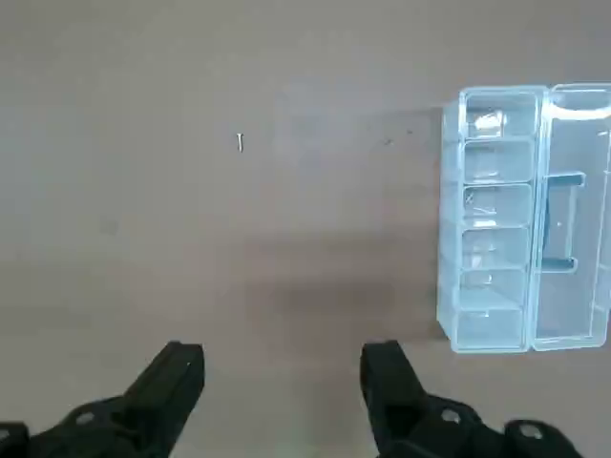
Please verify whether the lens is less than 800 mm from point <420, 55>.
yep
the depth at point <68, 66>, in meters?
Looks like 0.56 m.
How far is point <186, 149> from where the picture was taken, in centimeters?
Depth: 57 cm.
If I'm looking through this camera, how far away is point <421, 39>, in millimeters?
Around 539 mm.
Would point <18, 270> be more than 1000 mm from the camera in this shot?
nope
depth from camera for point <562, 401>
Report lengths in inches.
25 in from the camera.
